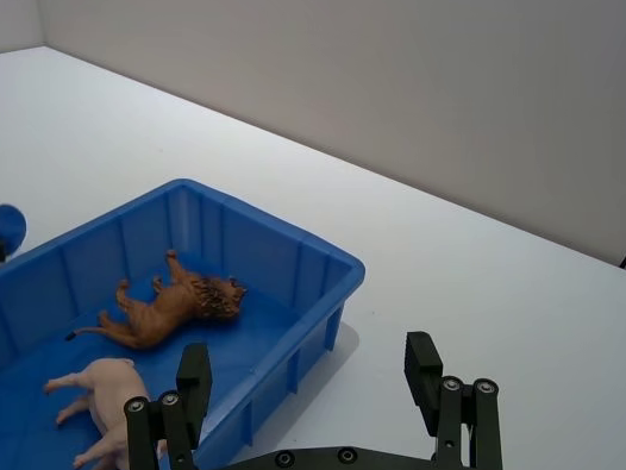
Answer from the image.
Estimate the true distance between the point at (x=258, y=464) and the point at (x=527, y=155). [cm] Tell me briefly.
45.9 centimeters
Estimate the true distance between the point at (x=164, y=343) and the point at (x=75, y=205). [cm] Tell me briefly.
22.0 centimeters
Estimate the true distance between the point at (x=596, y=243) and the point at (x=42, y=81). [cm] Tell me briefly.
77.7 centimeters
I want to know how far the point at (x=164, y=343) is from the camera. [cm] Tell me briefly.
The depth is 33.2 centimeters.
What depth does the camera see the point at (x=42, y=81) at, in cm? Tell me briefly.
Looks like 69.8 centimeters.
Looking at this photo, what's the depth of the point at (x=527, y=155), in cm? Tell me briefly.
I'd say 48.4 centimeters.
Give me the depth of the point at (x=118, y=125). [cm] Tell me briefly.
Roughly 61.1 centimeters.
